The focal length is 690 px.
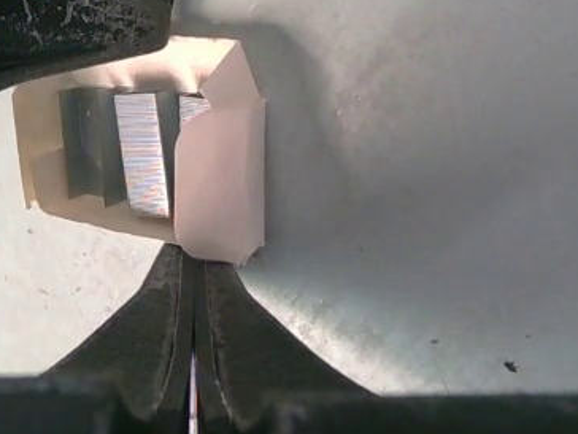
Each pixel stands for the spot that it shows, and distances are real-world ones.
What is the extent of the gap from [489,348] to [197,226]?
55mm

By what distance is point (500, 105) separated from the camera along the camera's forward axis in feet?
0.348

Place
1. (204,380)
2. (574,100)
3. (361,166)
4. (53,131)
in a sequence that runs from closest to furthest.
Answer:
(204,380) < (574,100) < (361,166) < (53,131)

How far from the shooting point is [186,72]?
12.8 cm

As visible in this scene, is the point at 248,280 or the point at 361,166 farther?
the point at 248,280

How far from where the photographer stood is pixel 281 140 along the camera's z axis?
0.426ft

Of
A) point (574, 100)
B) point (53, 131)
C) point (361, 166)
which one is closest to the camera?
point (574, 100)

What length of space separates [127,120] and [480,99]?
6.9 centimetres

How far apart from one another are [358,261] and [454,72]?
0.041 meters

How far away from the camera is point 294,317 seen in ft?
0.479

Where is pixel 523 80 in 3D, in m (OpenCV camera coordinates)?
(0.033, -0.020, 0.103)

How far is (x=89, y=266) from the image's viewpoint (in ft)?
0.590

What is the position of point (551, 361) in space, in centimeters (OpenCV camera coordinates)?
(4.2, 2.3, 11.9)

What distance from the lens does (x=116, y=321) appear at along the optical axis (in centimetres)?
9.4

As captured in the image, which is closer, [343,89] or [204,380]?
[204,380]

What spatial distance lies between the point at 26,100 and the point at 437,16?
0.090m

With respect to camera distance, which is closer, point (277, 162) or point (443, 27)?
point (443, 27)

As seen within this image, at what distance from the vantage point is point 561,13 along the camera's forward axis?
0.096m

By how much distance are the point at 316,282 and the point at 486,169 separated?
4.3 cm

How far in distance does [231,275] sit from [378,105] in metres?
0.038

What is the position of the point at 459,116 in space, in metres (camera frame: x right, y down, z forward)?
(0.026, -0.016, 0.110)

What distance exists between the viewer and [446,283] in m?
0.124

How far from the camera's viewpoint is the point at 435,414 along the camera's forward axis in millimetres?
35
